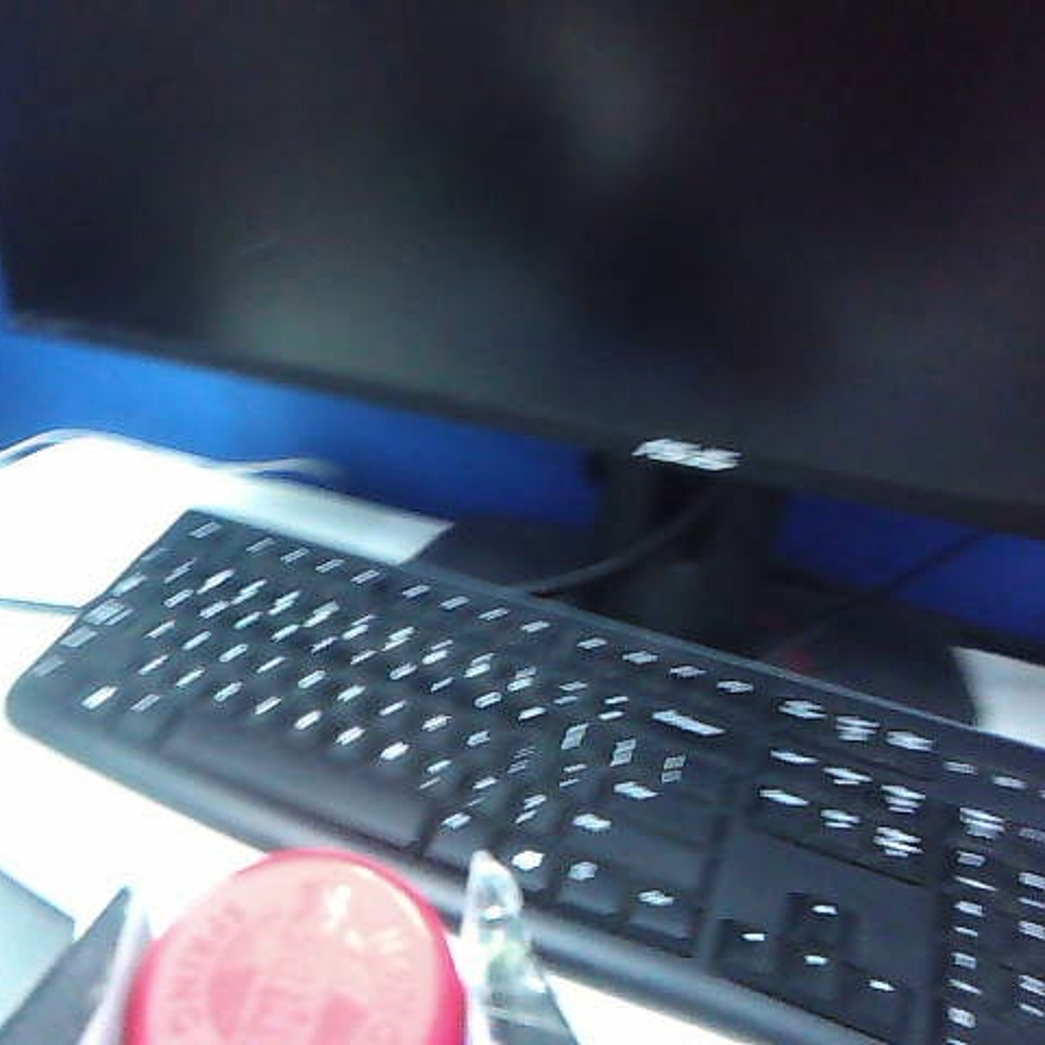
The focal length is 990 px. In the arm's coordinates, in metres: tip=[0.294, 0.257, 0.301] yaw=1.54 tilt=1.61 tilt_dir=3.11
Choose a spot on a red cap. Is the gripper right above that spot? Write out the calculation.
Red cap: at (314, 948)
Where the gripper would land: (305, 904)
Gap right in the image ~ 0.001 m
Gap up in the image ~ -0.006 m
Image right, in the arm's axes = (cos(yaw), sin(yaw)) = (cos(1.54), sin(1.54)) = (0.031, 1.000)
Image up, in the arm's axes = (-sin(yaw), cos(yaw)) = (-1.000, 0.031)
Move = gap right * image right + gap up * image up = 0.001 * (0.031, 1.000) + (-0.006) * (-1.000, 0.031) = (0.006, 0.001) m
Goal = tip + move = (0.294, 0.257) + (0.006, 0.001) = (0.300, 0.258) m
Length of the move = sqrt(0.006**2 + 0.001**2) = 0.006 m
Lined up (within 0.02 m)? 0.006 < 0.02, so yes
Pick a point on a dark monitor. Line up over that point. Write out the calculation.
Dark monitor: at (765, 240)
Where the gripper would land: (305, 904)
Gap right in the image ~ 0.115 m
Gap up in the image ~ 0.246 m
Image right, in the arm's axes = (cos(yaw), sin(yaw)) = (cos(1.54), sin(1.54)) = (0.031, 1.000)
Image up, in the arm's axes = (-sin(yaw), cos(yaw)) = (-1.000, 0.031)
Move = gap right * image right + gap up * image up = 0.115 * (0.031, 1.000) + 0.246 * (-1.000, 0.031) = (-0.242, 0.123) m
Goal = tip + move = (0.294, 0.257) + (-0.242, 0.123) = (0.052, 0.380) m
Length of the move = sqrt((-0.242)**2 + 0.123**2) = 0.271 m
Lined up already (within 0.02 m)? 0.271 >= 0.02, so no
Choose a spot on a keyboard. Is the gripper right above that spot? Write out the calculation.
Keyboard: at (769, 854)
Where the gripper would land: (305, 904)
Gap right in the image ~ 0.131 m
Gap up in the image ~ 0.182 m
Image right, in the arm's axes = (cos(yaw), sin(yaw)) = (cos(1.54), sin(1.54)) = (0.031, 1.000)
Image up, in the arm's axes = (-sin(yaw), cos(yaw)) = (-1.000, 0.031)
Move = gap right * image right + gap up * image up = 0.131 * (0.031, 1.000) + 0.182 * (-1.000, 0.031) = (-0.178, 0.137) m
Goal = tip + move = (0.294, 0.257) + (-0.178, 0.137) = (0.116, 0.394) m
Length of the move = sqrt((-0.178)**2 + 0.137**2) = 0.225 m
Lined up (within 0.02 m)? 0.225 >= 0.02, so no
